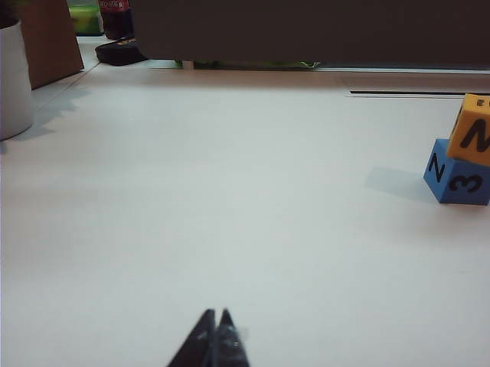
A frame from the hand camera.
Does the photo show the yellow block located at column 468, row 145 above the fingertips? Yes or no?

Yes.

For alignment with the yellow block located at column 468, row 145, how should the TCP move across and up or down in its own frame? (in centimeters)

It's 21.2 cm right and 4.9 cm down.

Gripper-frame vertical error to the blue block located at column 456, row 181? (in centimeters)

Shift 8.8 cm down.

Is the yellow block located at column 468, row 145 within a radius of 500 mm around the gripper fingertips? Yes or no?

Yes.

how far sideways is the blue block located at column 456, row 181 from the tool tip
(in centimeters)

21.2 cm right, approximately.

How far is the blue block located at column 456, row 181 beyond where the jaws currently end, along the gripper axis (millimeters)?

Approx. 245 mm.

